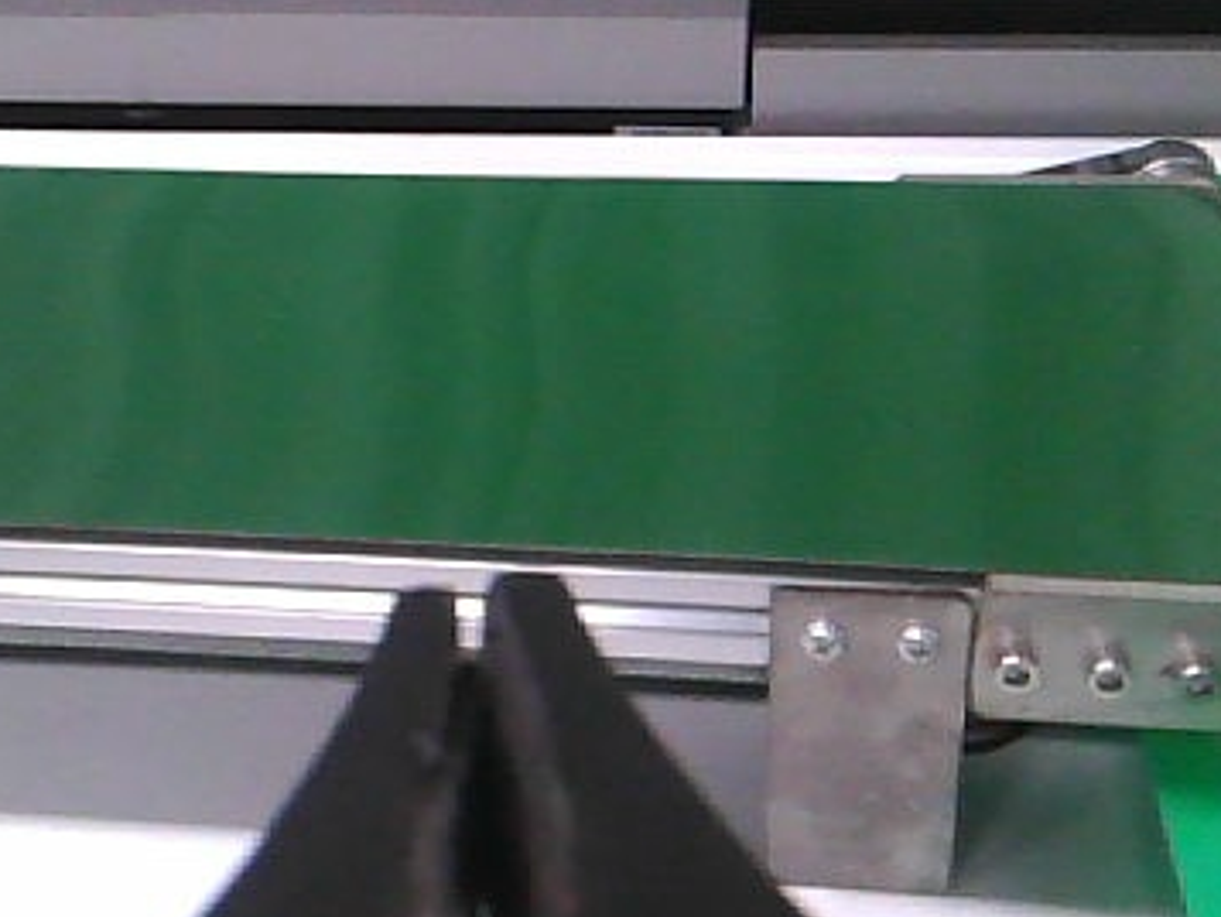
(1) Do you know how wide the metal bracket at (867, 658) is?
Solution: 3.3 centimetres.
